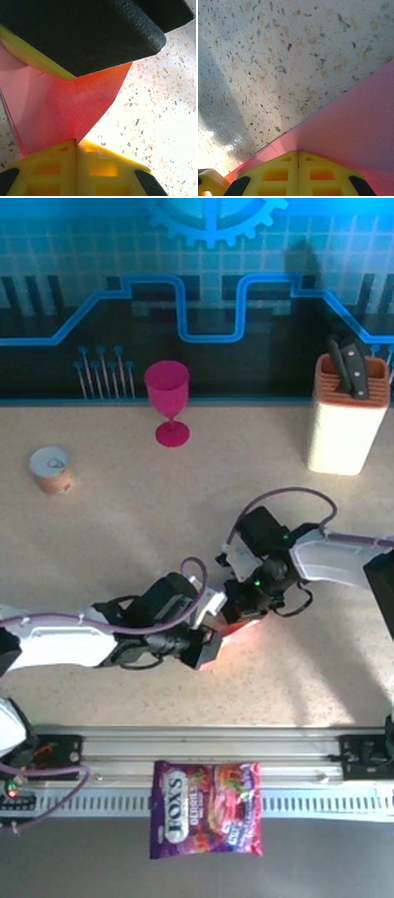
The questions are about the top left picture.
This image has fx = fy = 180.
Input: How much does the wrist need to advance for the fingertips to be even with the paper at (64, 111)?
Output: around 1.2 centimeters
